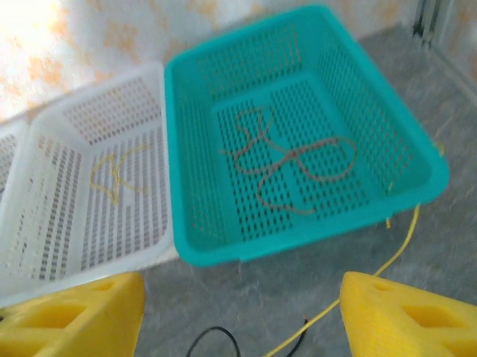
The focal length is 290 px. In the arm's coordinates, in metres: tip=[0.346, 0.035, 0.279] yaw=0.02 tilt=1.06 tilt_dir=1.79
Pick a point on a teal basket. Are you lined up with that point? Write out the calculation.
Teal basket: at (223, 251)
Going straight down, the gripper lands at: (325, 337)
Error right in the picture ≈ -0.072 m
Error up in the picture ≈ 0.066 m
Picture right, in the arm's axes = (cos(yaw), sin(yaw)) = (cos(0.02), sin(0.02)) = (1.000, 0.020)
Picture up, in the arm's axes = (-sin(yaw), cos(yaw)) = (-0.020, 1.000)
Move = error right × picture right + error up × picture up = -0.072 × (1.000, 0.020) + 0.066 × (-0.020, 1.000) = (-0.073, 0.065) m
Goal = tip + move = (0.346, 0.035) + (-0.073, 0.065) = (0.273, 0.100) m
Distance to move = √((-0.073)² + 0.065²) = 0.098 m
Lined up (within 0.02 m)? 0.098 ≥ 0.02, so no
